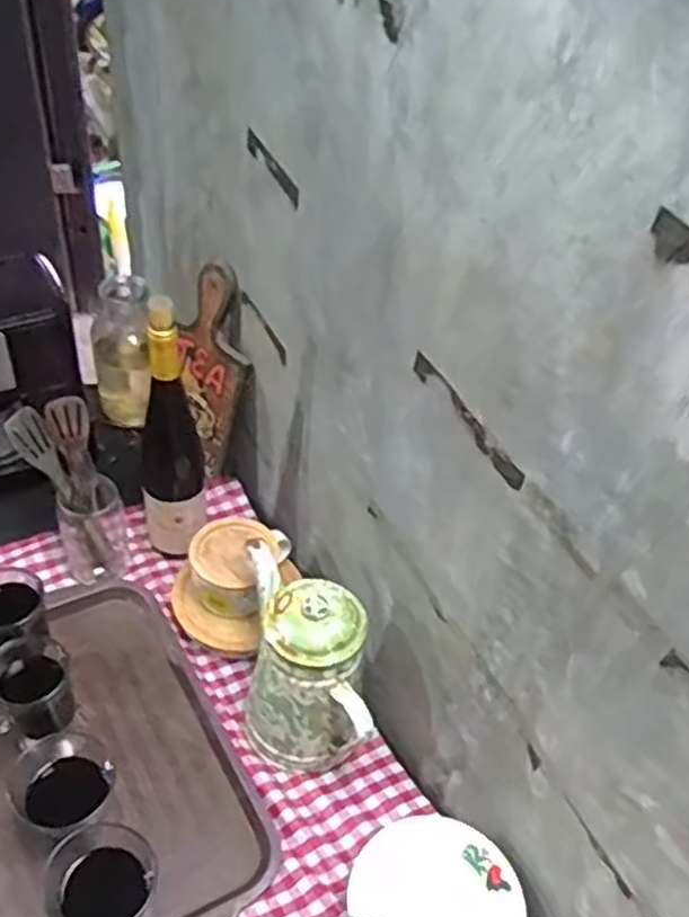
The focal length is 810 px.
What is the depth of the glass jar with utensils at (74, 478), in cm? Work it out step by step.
Opposite edges: (49, 401), (116, 578)
Real size ~ 21.6 cm
Size in the image = sqrt((116 - 49)**2 + (578 - 401)**2) = 189 px
Depth = focal length * real size / size in the image = 810 * 21.6 / 189 = 92.6 cm
